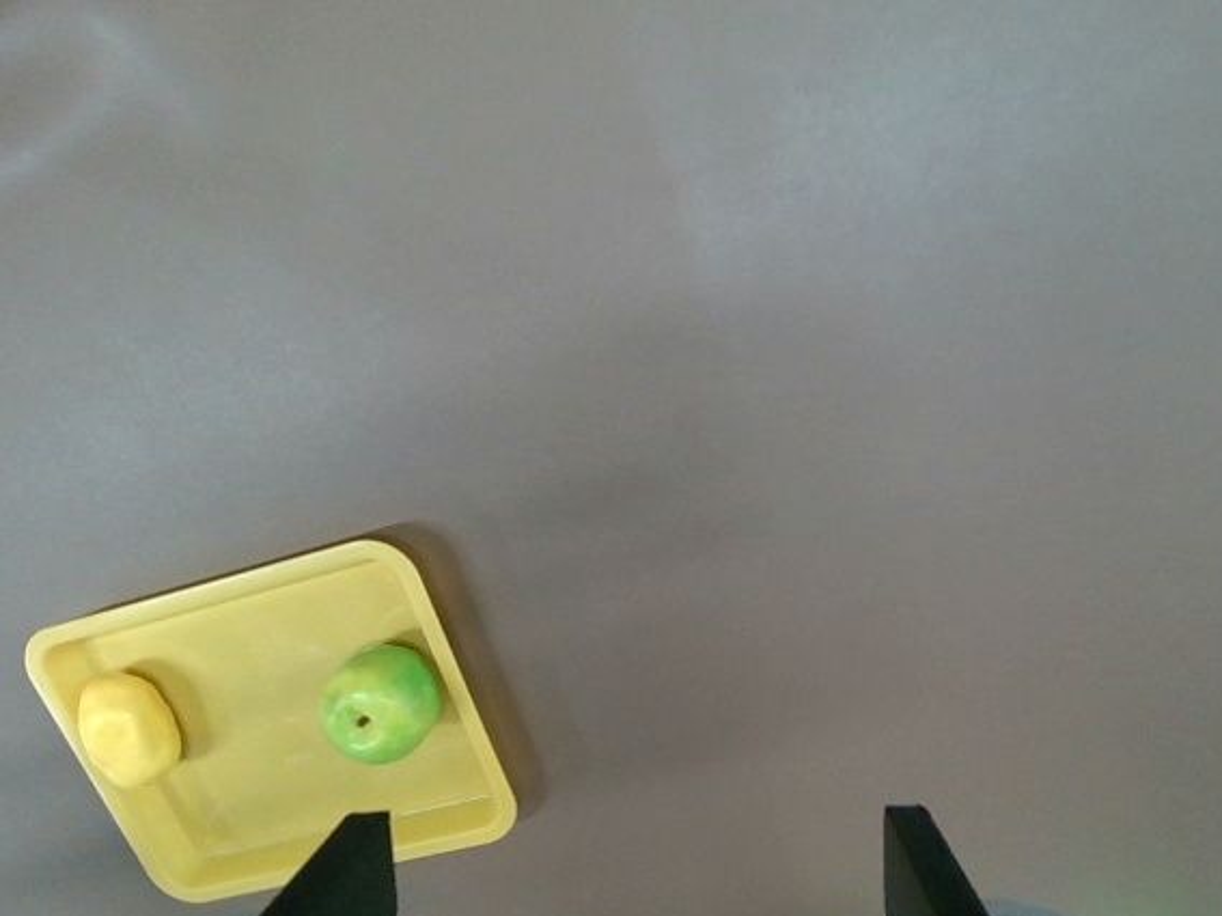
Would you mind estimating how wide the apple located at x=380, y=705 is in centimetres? 8.3 centimeters
